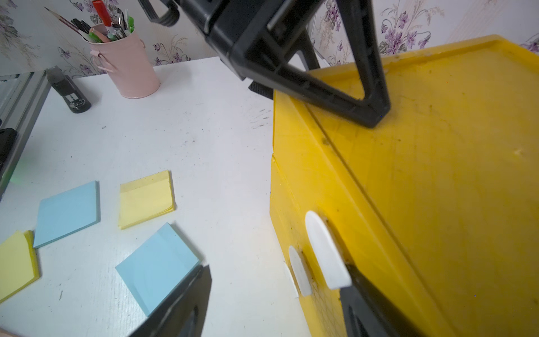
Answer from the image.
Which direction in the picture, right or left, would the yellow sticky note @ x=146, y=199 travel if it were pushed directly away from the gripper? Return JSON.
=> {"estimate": "left"}
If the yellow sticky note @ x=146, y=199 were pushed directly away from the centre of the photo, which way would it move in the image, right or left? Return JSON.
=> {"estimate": "left"}
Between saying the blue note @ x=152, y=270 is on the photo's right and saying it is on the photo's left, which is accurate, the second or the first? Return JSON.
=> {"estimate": "the second"}
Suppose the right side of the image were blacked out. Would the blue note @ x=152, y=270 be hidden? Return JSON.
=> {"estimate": "no"}
